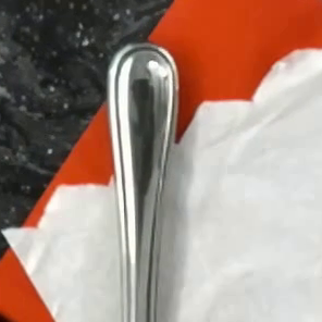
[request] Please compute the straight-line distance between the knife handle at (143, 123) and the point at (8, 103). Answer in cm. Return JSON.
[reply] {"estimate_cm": 4.2}
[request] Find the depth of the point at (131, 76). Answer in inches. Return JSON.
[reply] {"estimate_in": 9.6}
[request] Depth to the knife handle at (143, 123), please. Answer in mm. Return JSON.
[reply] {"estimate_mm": 246}
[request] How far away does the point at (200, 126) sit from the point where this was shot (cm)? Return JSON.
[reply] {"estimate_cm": 25.2}
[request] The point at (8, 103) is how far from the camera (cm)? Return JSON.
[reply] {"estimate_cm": 24.5}
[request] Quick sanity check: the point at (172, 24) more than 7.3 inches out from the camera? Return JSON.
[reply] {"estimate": true}
